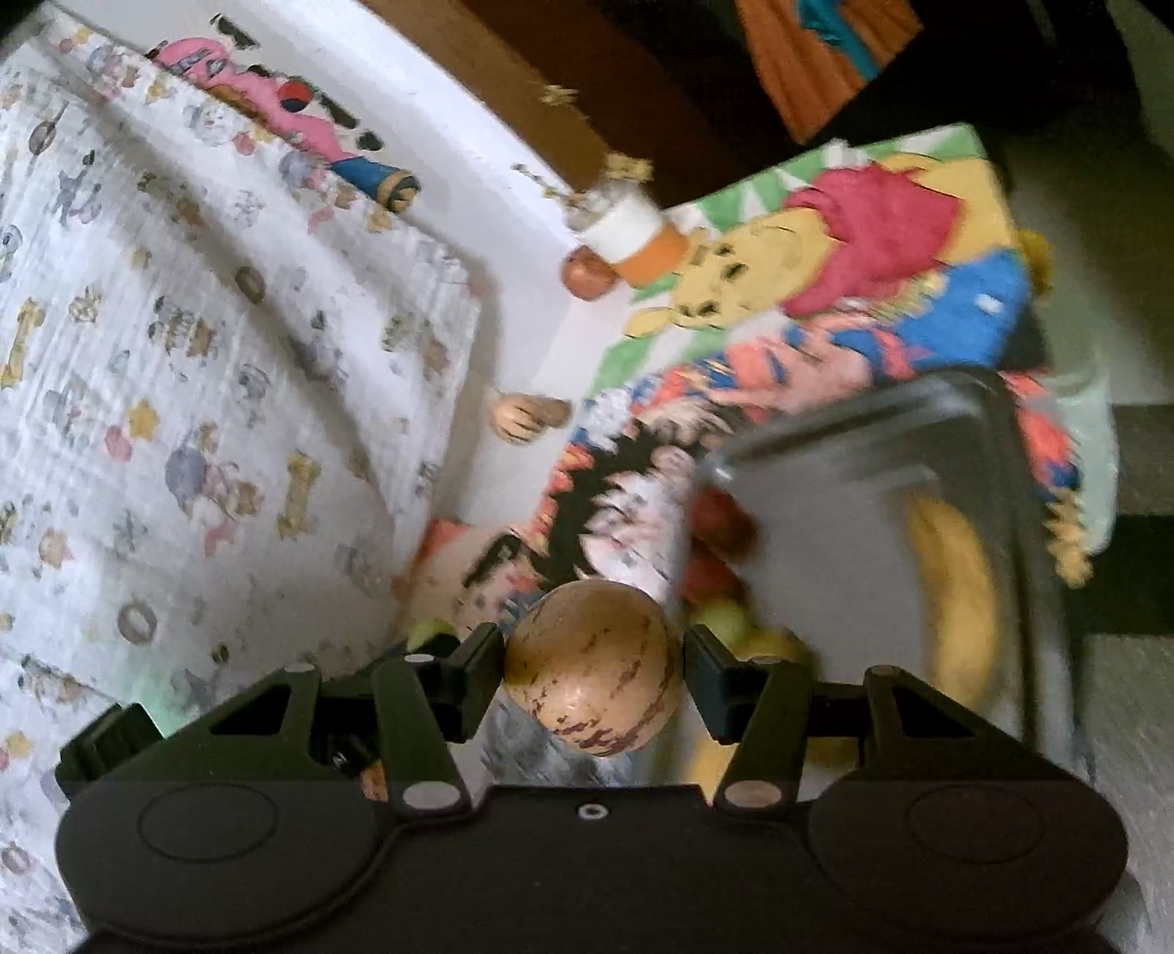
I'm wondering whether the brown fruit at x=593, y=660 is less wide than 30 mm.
No
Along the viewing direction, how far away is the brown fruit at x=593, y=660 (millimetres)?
About 127 mm
